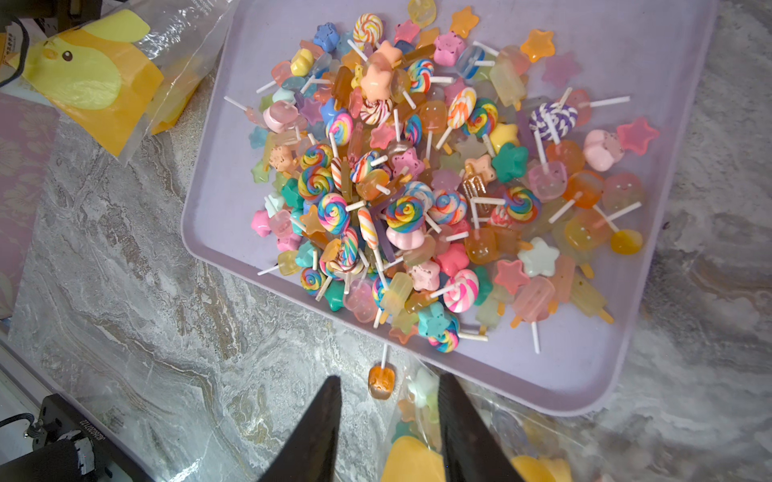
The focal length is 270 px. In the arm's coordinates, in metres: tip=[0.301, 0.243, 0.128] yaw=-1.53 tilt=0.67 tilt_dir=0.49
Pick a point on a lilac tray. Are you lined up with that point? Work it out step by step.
Lilac tray: pixel (639, 44)
Going straight down, the gripper lands at: (431, 335)
Error right in the image ~ 0.133 m
Error up in the image ~ 0.175 m
Image right, in the arm's axes = (cos(yaw), sin(yaw)) = (cos(-1.53), sin(-1.53)) = (0.041, -0.999)
Image up, in the arm's axes = (-sin(yaw), cos(yaw)) = (0.999, 0.041)
Move = error right * image right + error up * image up = 0.133 * (0.041, -0.999) + 0.175 * (0.999, 0.041) = (0.180, -0.126) m
Goal = tip + move = (0.301, 0.243) + (0.180, -0.126) = (0.481, 0.117) m
Distance to move = sqrt(0.180**2 + (-0.126)**2) = 0.220 m
Lined up (within 0.02 m)? 0.220 >= 0.02, so no
